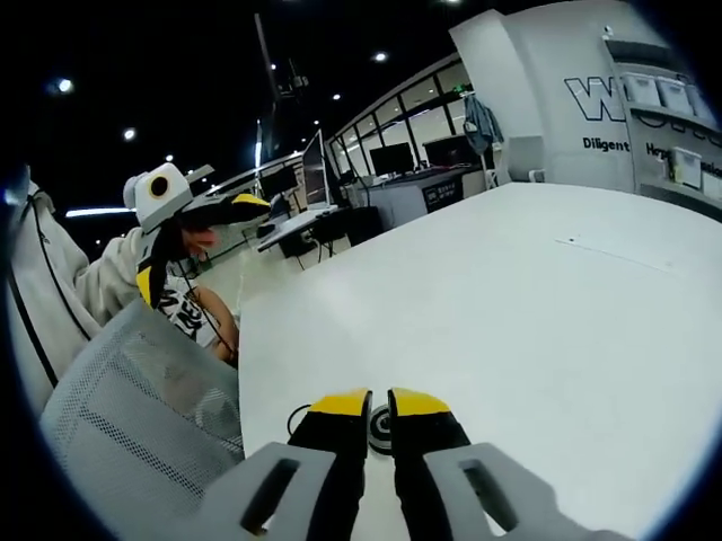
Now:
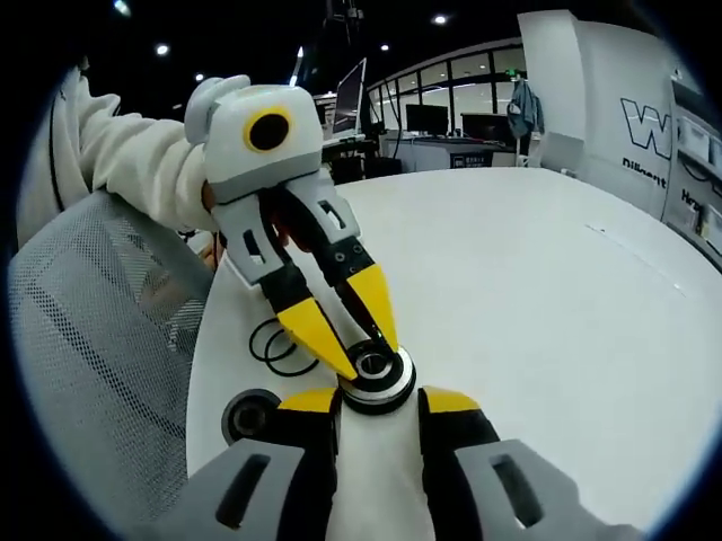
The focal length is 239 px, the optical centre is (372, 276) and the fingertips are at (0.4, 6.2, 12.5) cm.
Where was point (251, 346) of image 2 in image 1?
[288, 427]
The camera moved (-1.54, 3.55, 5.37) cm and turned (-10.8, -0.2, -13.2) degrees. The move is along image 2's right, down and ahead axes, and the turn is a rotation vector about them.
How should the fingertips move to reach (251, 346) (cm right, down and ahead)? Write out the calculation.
Same point in image 1: (288, 427)
Lens distortion: too large to triangulate
Estimated depth: about 15.9 cm
Right of the camera: about -9.2 cm
Down from the camera: about 5.3 cm
From the fingertips = (right, down, depth) - fingertips = (-9.2, 5.3, 15.9) - (0.4, 6.2, 12.5) = (-9.6, -0.9, 3.4) cm
Between the fingers? no
